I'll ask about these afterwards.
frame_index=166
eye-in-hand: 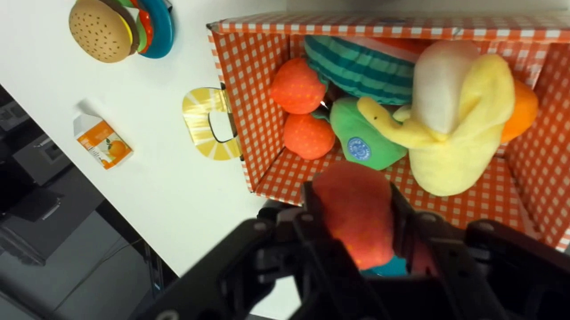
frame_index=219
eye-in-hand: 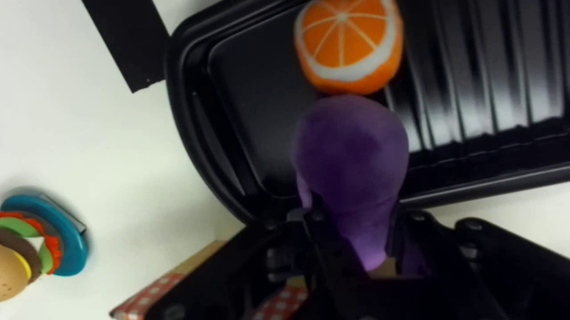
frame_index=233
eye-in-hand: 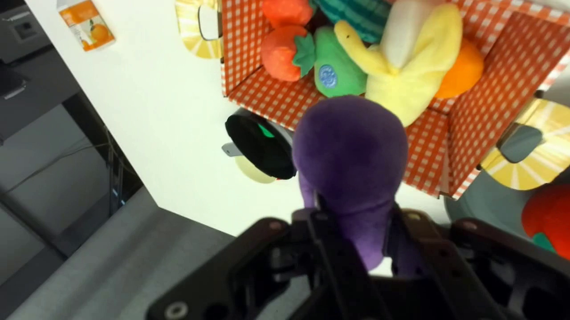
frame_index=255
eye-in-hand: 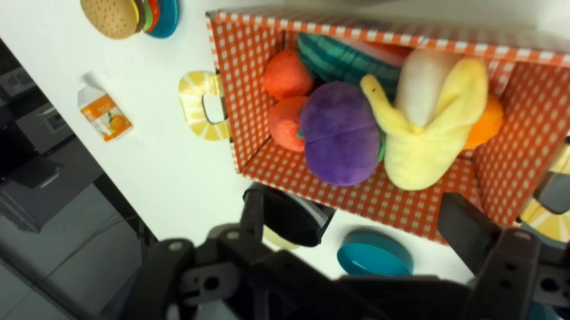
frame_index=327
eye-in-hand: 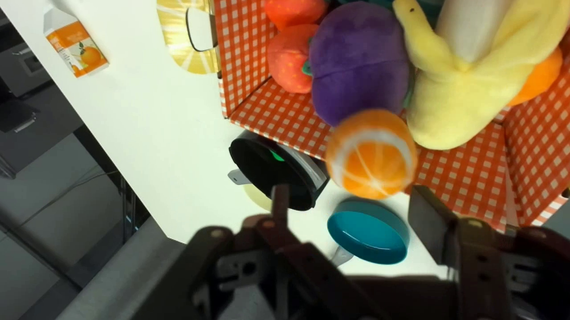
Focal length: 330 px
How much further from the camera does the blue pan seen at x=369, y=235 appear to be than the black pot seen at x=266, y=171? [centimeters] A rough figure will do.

7 cm

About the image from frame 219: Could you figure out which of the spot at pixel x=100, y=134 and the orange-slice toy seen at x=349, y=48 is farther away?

the spot at pixel x=100, y=134

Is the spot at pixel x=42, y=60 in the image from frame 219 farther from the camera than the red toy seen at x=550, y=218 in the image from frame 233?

no

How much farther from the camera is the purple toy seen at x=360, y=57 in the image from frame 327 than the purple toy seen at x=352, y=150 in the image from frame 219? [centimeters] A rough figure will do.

5 cm

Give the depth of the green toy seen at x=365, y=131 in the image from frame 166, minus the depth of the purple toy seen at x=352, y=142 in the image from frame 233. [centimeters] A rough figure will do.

16 cm

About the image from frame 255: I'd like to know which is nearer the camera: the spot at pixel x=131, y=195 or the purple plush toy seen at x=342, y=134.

the purple plush toy seen at x=342, y=134

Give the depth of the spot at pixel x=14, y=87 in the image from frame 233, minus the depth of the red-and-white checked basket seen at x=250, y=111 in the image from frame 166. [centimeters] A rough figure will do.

146 cm

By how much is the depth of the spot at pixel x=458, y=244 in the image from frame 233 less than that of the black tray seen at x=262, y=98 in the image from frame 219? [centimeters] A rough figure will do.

10 cm

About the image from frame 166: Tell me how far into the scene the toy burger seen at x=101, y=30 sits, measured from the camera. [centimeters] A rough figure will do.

33 cm

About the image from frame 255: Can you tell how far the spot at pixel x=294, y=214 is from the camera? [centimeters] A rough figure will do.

43 cm

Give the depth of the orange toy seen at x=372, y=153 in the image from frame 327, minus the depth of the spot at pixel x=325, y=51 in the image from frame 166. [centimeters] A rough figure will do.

-9 cm

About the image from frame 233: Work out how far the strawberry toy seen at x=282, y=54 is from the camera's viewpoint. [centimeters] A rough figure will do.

31 cm

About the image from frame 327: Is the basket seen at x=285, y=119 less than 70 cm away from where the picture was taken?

yes

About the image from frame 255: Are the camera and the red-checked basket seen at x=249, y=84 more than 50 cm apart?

no

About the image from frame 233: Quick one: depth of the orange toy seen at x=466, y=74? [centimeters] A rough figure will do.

28 cm

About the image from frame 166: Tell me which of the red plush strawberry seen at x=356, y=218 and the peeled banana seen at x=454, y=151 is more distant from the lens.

the peeled banana

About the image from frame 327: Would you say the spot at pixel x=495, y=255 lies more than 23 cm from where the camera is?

no

